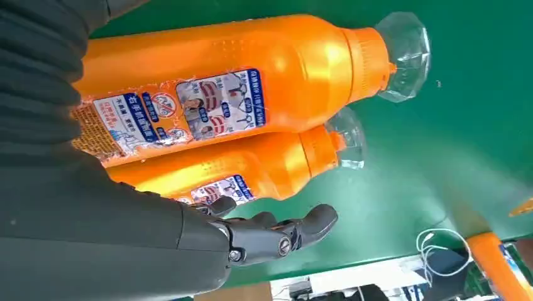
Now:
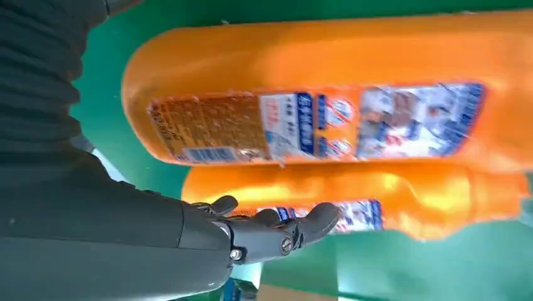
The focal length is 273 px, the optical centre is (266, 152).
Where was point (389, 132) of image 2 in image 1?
[209, 114]
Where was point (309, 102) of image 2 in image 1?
[136, 100]
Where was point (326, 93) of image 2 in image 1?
[147, 90]
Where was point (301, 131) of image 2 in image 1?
[139, 125]
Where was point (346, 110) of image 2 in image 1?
[168, 101]
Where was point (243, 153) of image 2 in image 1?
[99, 154]
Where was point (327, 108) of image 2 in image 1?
[153, 102]
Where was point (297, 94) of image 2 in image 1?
[124, 95]
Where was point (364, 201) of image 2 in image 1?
[229, 178]
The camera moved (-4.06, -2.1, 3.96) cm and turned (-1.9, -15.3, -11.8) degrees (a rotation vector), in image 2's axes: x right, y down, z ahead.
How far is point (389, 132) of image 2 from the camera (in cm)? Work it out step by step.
Same point in image 1: (209, 114)
Lens distortion: small
Corrected for the turn = (209, 114) rotated by (1.9, 15.3, 11.8) degrees = (292, 102)
Parallax in x = 292 - 389 = -97 px
Pixels from centre = 292 - 266 = 26 px
Depth = (focal length · move right - pixels from centre · move ahead) / parallax = (273 · (-4.06) - 26 · 3.96) / (-97) = (-1108.38 - 102.96) / (-97) = -1211.34 / (-97) = 12.5 cm
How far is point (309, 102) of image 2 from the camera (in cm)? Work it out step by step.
Same point in image 1: (136, 100)
Lens distortion: small
Corrected for the turn = (136, 100) rotated by (1.9, 15.3, 11.8) degrees = (229, 78)
Parallax in x = 229 - 309 = -80 px
Pixels from centre = 229 - 266 = -37 px
Depth = (focal length · move right - pixels from centre · move ahead) / parallax = (273 · (-4.06) - (-37) · 3.96) / (-80) = (-1108.38 - (-146.52)) / (-80) = -961.86 / (-80) = 12.0 cm
